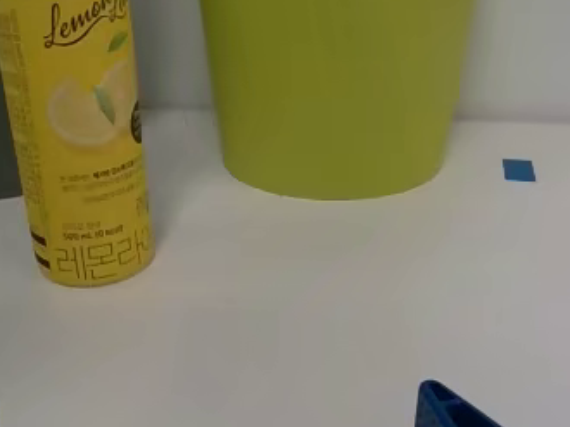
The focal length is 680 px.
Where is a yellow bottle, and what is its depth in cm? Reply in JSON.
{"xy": [59, 7], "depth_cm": 28.4}
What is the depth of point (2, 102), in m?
0.42
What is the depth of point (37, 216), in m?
0.34
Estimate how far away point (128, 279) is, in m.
0.35
